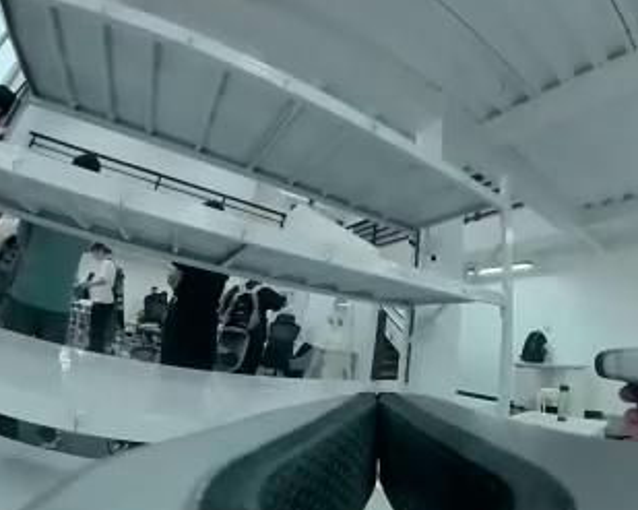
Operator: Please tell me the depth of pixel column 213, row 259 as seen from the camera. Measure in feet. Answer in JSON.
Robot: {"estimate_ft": 4.0}
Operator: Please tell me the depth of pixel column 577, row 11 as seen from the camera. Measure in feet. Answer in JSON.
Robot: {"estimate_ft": 3.4}
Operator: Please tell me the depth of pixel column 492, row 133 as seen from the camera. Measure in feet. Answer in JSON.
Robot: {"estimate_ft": 6.7}
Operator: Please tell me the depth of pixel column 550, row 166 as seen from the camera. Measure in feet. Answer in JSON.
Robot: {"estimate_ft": 7.8}
